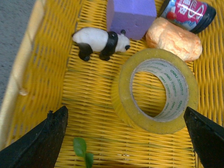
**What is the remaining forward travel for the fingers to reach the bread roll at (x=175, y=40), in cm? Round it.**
12 cm

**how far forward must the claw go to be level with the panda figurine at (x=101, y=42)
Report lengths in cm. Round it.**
11 cm

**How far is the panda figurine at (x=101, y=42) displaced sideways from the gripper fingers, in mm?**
left 24 mm

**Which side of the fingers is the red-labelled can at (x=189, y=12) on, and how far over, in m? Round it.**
right 0.12 m

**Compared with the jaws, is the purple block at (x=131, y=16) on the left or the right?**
right

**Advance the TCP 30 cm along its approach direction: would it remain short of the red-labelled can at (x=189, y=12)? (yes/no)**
no

